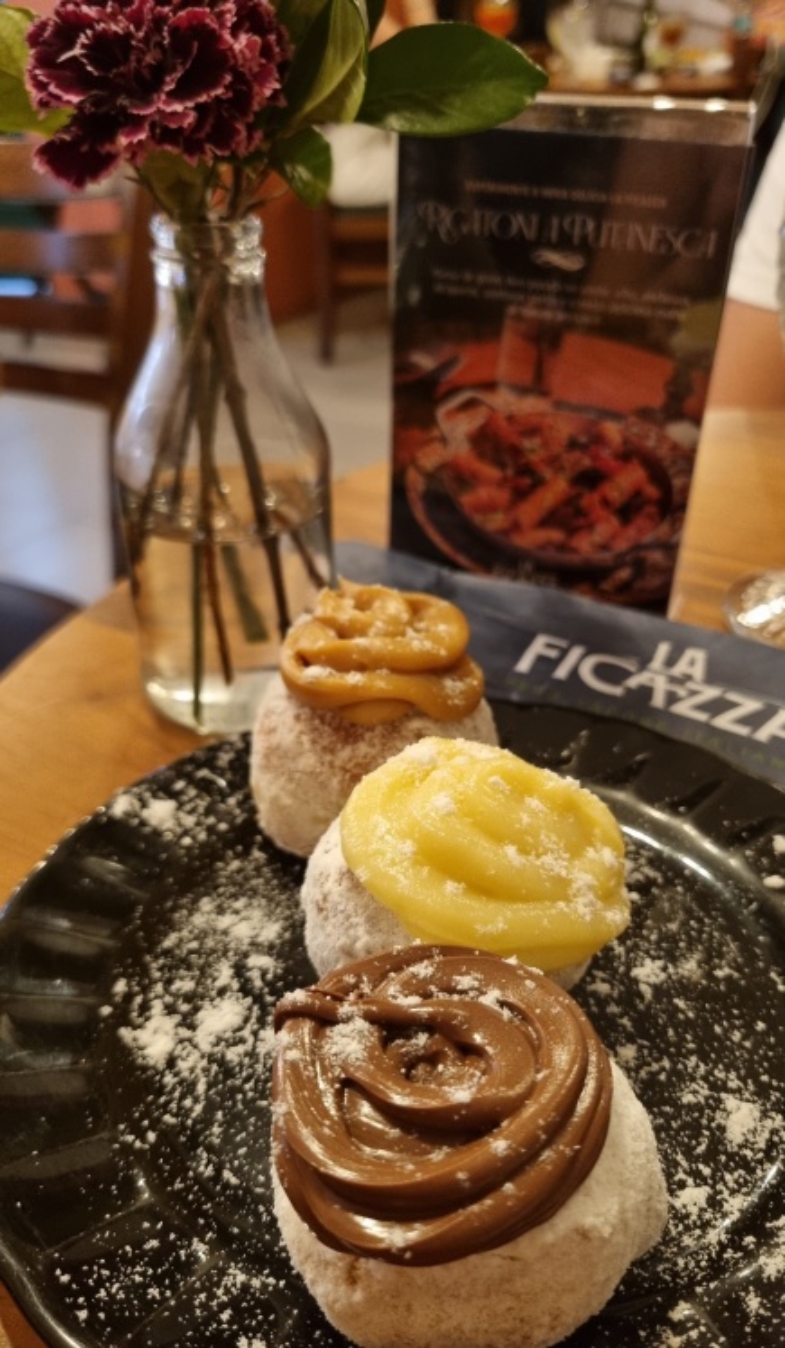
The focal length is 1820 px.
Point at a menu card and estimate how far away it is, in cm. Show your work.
Position in the image: (560, 338)
Edge pixels: (517, 576), (603, 100)
Size in pixels = √((603 - 517)² + (576 - 100)²) = 484 px
Physical size ≈ 18.5 cm
Depth = focal length · physical size / size in pixels = 1820 · 18.5 / 484 = 69.6 cm
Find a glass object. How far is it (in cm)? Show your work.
Position in the image: (217, 482)
Edge pixels: (213, 226), (221, 731)
Size in pixels = √((221 - 213)² + (731 - 226)²) = 505 px
Physical size ≈ 17.8 cm
Depth = focal length · physical size / size in pixels = 1820 · 17.8 / 505 = 64.2 cm
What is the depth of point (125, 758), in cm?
65.6
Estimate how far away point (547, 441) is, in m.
0.717
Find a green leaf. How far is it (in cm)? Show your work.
Position in the image: (446, 82)
Edge pixels: (367, 87), (545, 74)
Size in pixels = √((545 - 367)² + (87 - 74)²) = 178 px
Physical size ≈ 5.7 cm
Depth = focal length · physical size / size in pixels = 1820 · 5.7 / 178 = 58.3 cm
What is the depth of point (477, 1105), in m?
0.456
